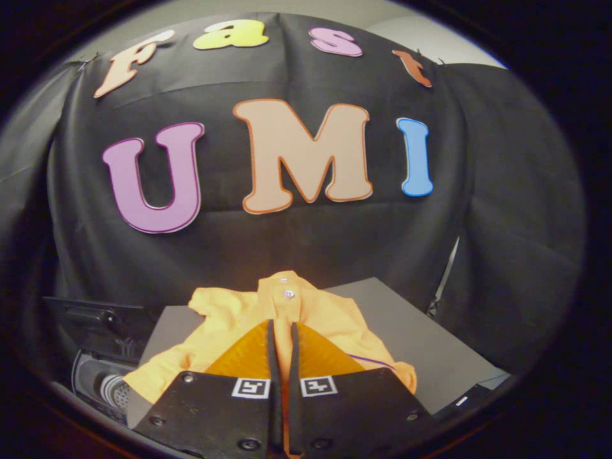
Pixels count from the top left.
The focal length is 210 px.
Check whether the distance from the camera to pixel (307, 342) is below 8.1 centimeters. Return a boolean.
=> false
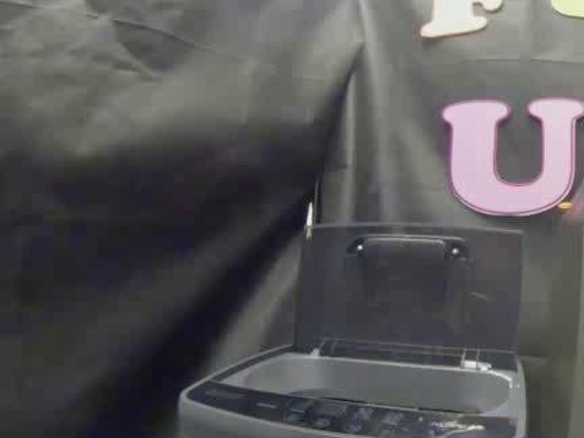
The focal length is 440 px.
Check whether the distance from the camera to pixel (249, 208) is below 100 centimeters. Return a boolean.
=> true
